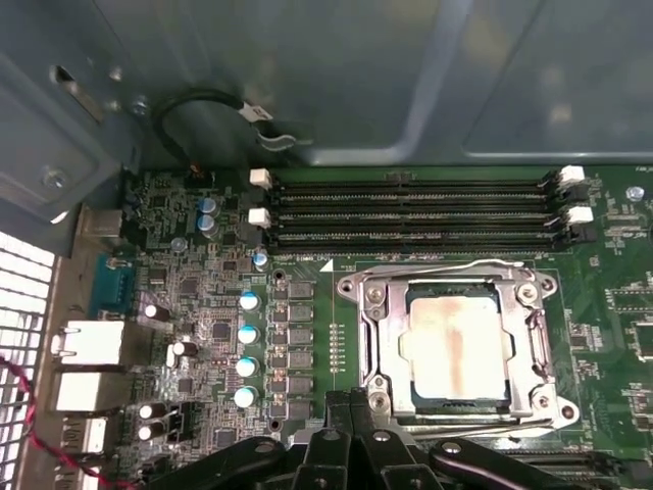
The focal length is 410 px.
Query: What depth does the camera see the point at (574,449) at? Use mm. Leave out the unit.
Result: 169
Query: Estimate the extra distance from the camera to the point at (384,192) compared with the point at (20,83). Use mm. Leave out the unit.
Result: 91
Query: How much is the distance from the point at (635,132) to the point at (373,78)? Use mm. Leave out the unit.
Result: 128
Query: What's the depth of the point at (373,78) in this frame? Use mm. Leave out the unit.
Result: 153
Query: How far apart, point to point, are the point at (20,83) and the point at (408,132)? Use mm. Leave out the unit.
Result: 144
